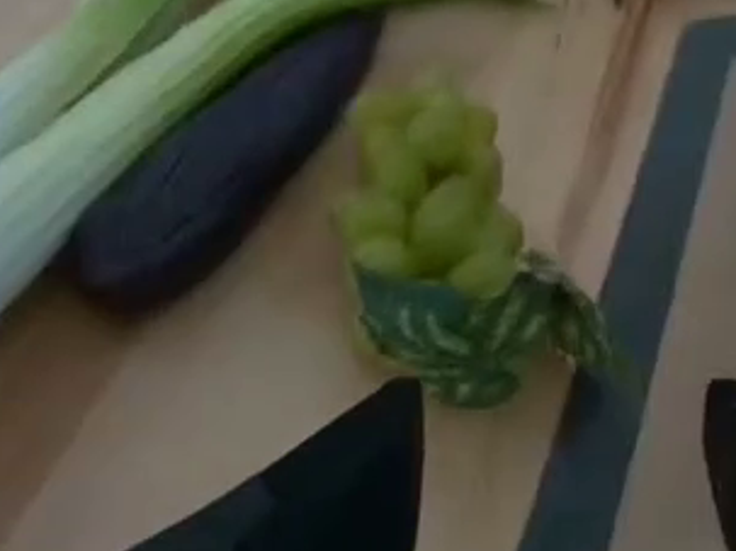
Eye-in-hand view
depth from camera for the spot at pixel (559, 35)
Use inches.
About 13 in
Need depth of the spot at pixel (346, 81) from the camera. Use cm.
About 30 cm
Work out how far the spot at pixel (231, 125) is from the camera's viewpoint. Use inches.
About 10 in
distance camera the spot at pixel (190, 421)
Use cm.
About 24 cm
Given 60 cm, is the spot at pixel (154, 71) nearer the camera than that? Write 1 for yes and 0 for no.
1
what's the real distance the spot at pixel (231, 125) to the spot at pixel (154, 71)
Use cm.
About 3 cm
